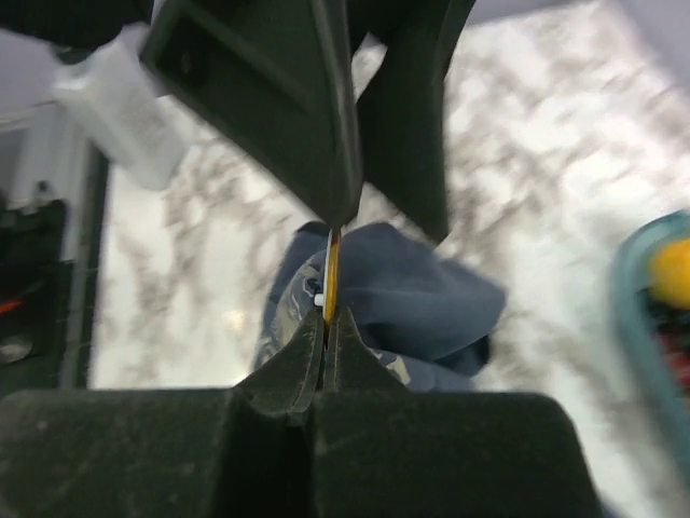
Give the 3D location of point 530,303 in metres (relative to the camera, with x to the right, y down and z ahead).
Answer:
(0.176, 0.041, 0.405)

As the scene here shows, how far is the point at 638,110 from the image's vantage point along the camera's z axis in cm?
49.3

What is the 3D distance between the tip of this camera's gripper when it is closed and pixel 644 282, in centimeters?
29.8

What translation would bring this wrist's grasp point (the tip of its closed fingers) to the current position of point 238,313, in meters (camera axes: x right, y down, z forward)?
(-0.106, 0.034, 0.284)

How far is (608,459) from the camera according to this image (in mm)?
341

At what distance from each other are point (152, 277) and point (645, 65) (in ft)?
2.116

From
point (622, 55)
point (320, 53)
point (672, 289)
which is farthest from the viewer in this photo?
point (622, 55)

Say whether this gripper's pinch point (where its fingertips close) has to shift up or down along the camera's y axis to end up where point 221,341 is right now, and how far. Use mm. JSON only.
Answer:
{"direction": "down", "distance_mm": 60}

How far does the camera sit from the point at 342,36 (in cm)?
10.9

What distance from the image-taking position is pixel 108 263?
0.478m

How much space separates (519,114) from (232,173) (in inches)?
13.96

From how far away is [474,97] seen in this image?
1.729ft

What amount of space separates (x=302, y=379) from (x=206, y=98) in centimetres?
8.9

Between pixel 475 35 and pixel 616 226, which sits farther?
pixel 475 35

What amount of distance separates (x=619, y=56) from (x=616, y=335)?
0.375 m

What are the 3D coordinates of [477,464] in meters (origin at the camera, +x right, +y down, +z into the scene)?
(0.009, 0.015, 0.031)

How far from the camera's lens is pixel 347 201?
11.1 centimetres

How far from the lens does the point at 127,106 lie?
1.398 feet

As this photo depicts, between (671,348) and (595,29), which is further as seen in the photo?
(595,29)

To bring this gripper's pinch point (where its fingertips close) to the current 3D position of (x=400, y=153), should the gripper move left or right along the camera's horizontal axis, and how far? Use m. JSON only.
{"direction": "right", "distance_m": 0.029}

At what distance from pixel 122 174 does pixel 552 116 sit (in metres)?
0.536

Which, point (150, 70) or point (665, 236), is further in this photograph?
point (665, 236)

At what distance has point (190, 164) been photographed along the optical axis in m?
0.529

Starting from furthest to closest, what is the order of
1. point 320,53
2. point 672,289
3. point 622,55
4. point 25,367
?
point 622,55 → point 25,367 → point 672,289 → point 320,53

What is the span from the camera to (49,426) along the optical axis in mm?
33

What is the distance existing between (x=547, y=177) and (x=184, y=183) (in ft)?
1.387

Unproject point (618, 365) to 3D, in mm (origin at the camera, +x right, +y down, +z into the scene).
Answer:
(240, 92, 372)
